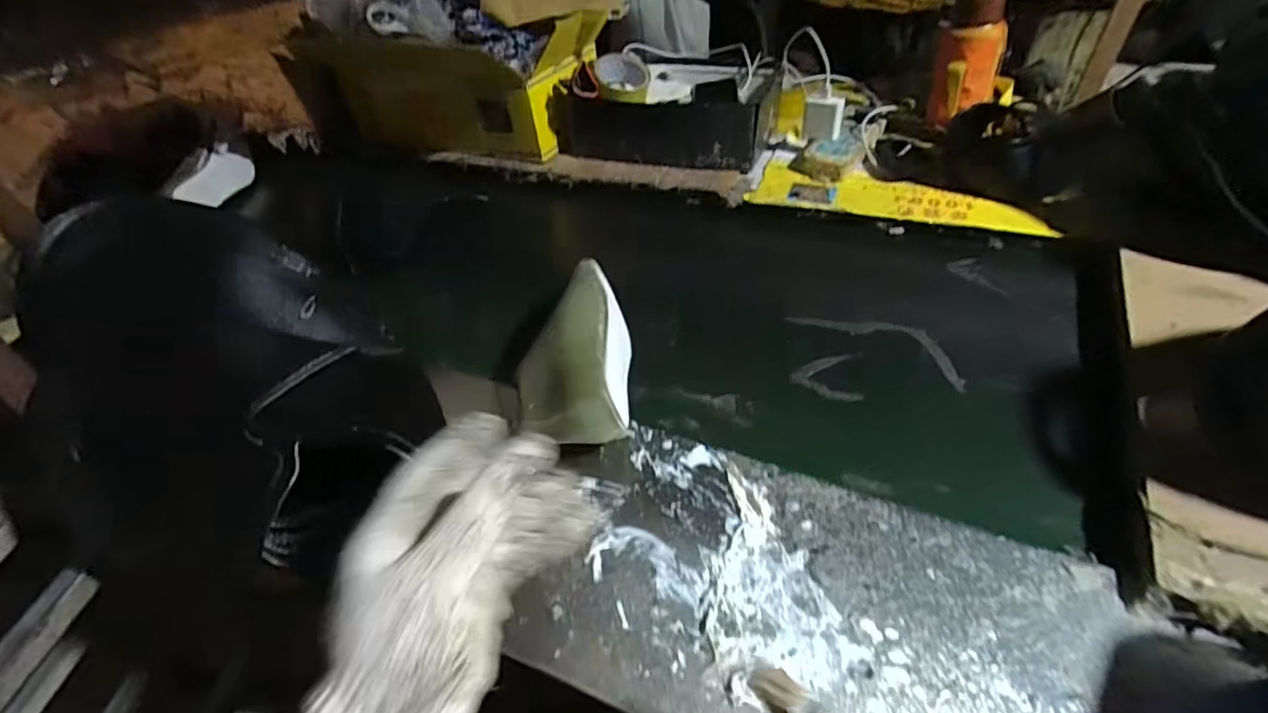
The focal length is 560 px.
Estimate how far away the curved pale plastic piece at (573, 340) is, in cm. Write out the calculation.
Edges: (586, 257), (584, 445)
True size ≈ 18.5 cm
Apparent size = √((586 - 584)² + (445 - 257)²) = 188 px
Distance from the camera = focal length · true size / apparent size = 560 · 18.5 / 188 = 55.1 cm
